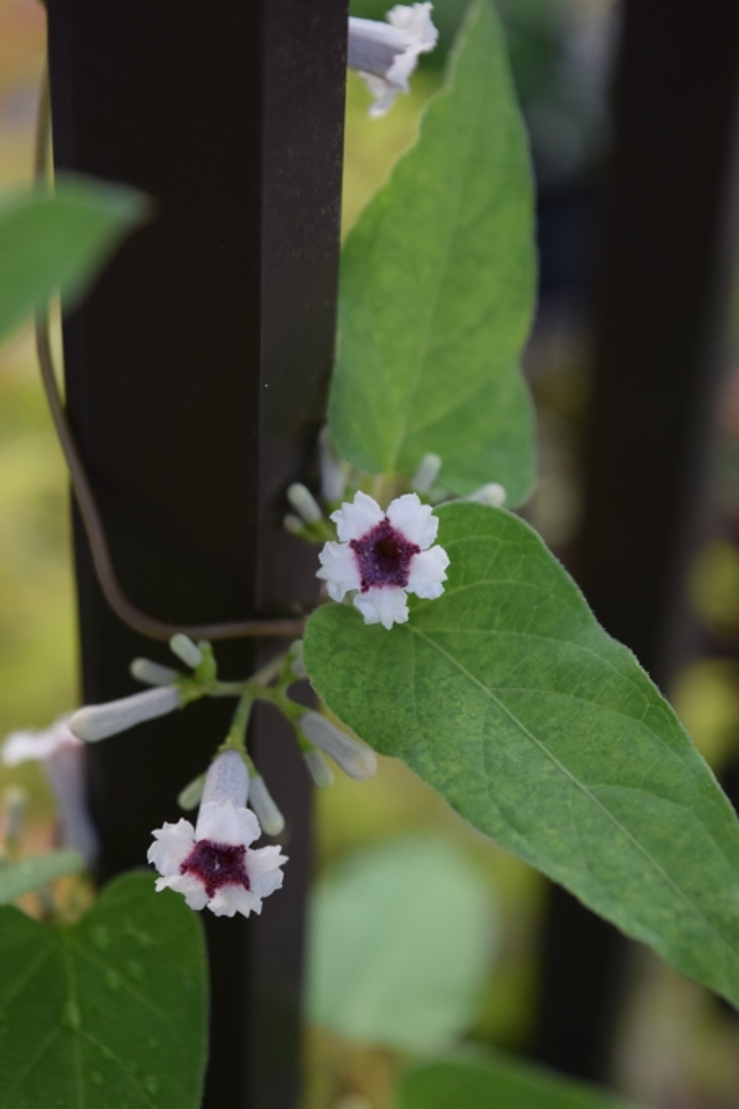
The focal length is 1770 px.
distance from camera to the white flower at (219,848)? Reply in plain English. It's roughly 12.5 centimetres from the lens.
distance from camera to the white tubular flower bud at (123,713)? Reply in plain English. It's roughly 13.6 centimetres from the lens.
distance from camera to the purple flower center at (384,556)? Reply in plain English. It's roughly 12.8 centimetres from the lens.
